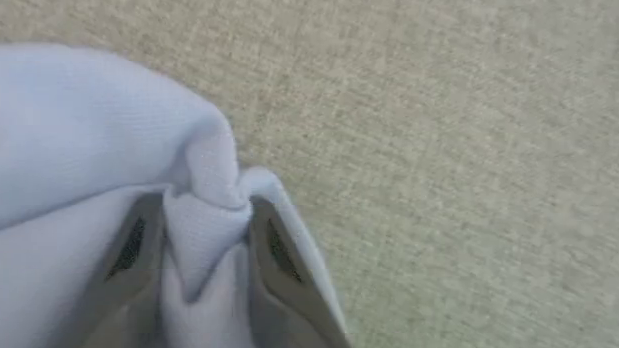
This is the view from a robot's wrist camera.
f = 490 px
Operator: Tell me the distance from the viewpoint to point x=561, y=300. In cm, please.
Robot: Roughly 12.4 cm.
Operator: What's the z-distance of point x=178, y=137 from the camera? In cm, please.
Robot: Roughly 9.6 cm.
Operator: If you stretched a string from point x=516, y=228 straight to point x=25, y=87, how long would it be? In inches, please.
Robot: Roughly 4.3 in.
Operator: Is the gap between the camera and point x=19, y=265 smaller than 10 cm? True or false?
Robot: True.
